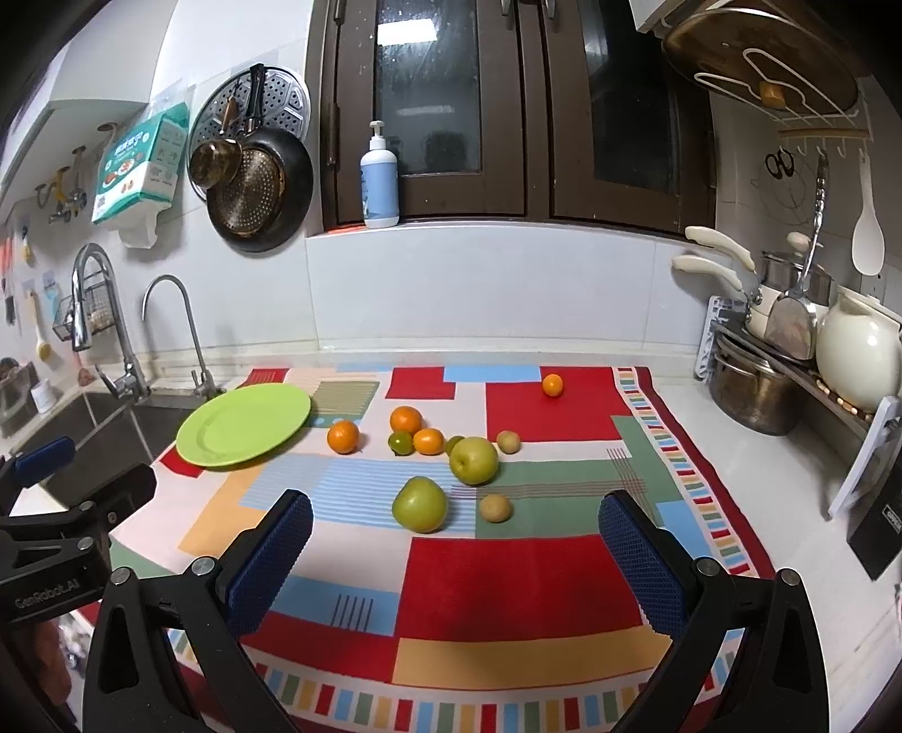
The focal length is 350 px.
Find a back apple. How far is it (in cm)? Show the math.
Position in the image: (473, 460)
Opposite edges: (449, 461), (499, 461)
Apparent span = 499 - 449 = 50 px
Actual span ≈ 5.0 cm
Depth = focal length × actual span / apparent span = 350 × 5.0 / 50 = 35.0 cm
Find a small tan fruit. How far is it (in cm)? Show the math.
Position in the image: (496, 507)
Opposite edges: (478, 508), (513, 508)
Apparent span = 513 - 478 = 35 px
Actual span ≈ 3.2 cm
Depth = focal length × actual span / apparent span = 350 × 3.2 / 35 = 32.0 cm
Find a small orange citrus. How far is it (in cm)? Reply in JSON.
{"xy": [429, 440], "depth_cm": 38.6}
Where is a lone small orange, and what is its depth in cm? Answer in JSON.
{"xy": [553, 385], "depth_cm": 49.8}
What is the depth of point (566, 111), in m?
0.44
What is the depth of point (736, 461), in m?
0.34
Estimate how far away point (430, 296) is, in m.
0.55
